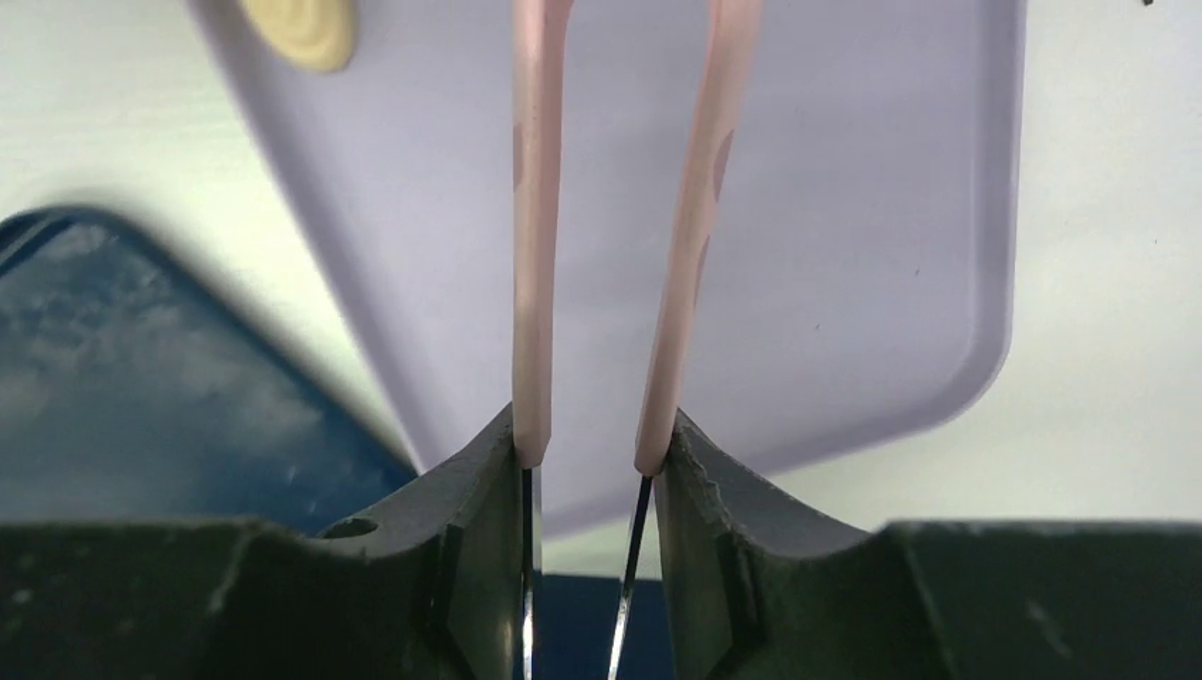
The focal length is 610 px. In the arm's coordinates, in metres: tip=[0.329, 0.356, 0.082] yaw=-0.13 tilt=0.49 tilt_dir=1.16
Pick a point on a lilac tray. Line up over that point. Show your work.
Lilac tray: at (854, 312)
Going straight down, the gripper lands at: (564, 310)
Gap right in the picture ≈ 0.107 m
Gap up in the picture ≈ -0.006 m
Picture right, in the arm's axes = (cos(yaw), sin(yaw)) = (cos(-0.13), sin(-0.13)) = (0.992, -0.130)
Picture up, in the arm's axes = (-sin(yaw), cos(yaw)) = (0.130, 0.992)
Move = gap right × picture right + gap up × picture up = 0.107 × (0.992, -0.130) + (-0.006) × (0.130, 0.992) = (0.105, -0.020) m
Goal = tip + move = (0.329, 0.356) + (0.105, -0.020) = (0.434, 0.336) m
Length of the move = √(0.105² + (-0.020)²) = 0.107 m
Lined up to begin with (within 0.02 m)? 0.107 ≥ 0.02, so no
